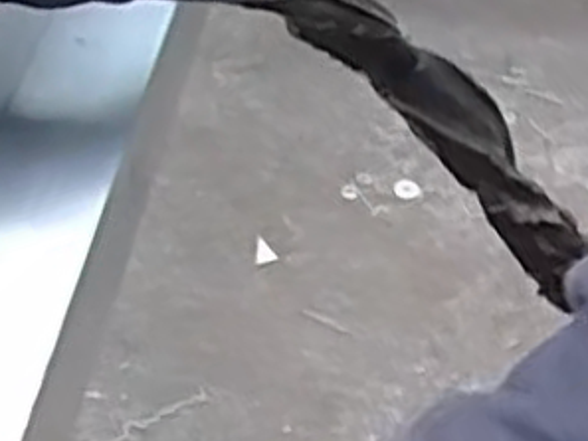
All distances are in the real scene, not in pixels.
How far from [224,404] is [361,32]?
60.0cm

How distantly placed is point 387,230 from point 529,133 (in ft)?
0.67

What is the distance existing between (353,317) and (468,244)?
151 mm

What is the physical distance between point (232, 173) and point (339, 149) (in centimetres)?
12.1

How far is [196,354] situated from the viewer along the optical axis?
115.9cm

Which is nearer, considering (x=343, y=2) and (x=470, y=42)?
(x=343, y=2)

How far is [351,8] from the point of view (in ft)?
1.84

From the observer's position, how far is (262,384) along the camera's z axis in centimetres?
113.7

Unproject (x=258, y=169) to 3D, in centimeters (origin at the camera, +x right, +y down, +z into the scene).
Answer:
(-3.8, -5.4, 133.1)

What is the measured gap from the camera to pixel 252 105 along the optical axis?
1383 mm

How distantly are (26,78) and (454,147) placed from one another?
0.750 ft

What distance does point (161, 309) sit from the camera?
119.5 centimetres

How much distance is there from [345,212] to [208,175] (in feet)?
0.48

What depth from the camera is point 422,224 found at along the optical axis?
129.2 cm

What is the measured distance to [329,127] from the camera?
1.38 m

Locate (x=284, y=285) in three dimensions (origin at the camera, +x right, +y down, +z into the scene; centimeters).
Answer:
(-1.0, 6.3, 123.2)

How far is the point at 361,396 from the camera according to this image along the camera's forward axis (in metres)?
1.13

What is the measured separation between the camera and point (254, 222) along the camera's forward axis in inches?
50.25

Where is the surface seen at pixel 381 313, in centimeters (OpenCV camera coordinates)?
(8.1, 8.7, 120.5)
